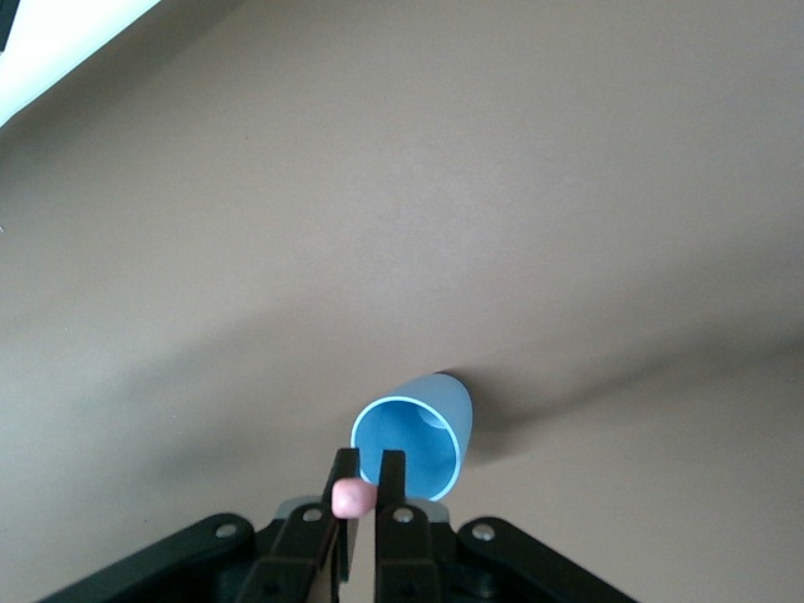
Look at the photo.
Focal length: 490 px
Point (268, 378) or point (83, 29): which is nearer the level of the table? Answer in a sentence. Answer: Of point (268, 378) and point (83, 29), point (268, 378) is lower.
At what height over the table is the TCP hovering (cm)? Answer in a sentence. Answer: The tool tip's height over the table is 26.9 cm.
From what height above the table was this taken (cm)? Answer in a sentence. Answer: The camera is 41.0 cm above the table.
